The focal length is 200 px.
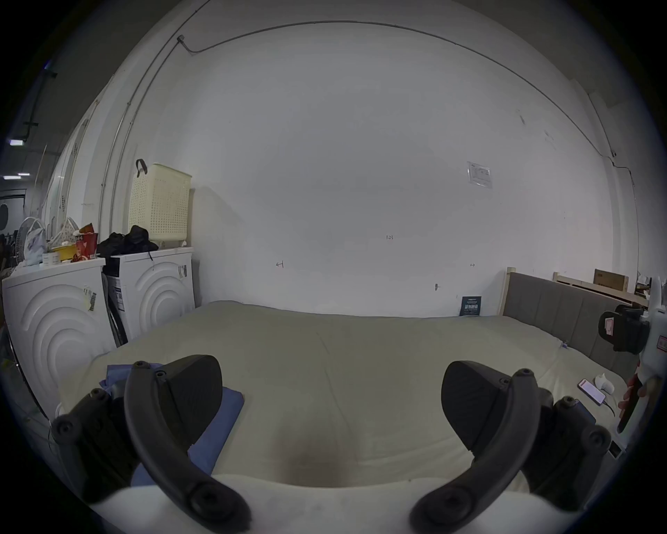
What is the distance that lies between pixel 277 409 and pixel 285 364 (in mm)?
200

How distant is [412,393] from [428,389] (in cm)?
5.5

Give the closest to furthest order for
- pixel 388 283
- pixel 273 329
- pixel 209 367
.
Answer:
pixel 209 367, pixel 273 329, pixel 388 283

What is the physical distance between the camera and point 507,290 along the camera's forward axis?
1.034 meters

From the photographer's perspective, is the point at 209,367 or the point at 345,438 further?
the point at 345,438

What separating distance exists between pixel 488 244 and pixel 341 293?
1071 mm

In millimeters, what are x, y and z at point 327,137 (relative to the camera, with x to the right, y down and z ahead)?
(-39, -814, 1060)

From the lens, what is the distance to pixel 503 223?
3.488ft

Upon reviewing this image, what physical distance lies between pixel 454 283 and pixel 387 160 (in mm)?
887

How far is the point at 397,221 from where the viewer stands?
110.4cm

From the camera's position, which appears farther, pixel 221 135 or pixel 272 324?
pixel 221 135

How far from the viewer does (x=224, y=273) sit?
1.185m

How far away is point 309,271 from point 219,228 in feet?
2.212

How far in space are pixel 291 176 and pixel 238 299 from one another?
2.797 feet

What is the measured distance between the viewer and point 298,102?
1.032 meters

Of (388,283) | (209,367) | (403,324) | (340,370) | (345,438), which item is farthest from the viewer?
(388,283)

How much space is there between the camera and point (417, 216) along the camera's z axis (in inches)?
43.13

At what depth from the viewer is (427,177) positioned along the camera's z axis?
41.86 inches

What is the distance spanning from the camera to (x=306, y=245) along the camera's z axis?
1142 millimetres

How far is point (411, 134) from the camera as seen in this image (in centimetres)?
103.1

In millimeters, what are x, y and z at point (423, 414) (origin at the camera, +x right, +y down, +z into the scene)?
(227, 373, 377)

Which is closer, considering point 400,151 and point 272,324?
point 272,324

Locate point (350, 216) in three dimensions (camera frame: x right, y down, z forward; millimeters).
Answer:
(95, -295, 1112)
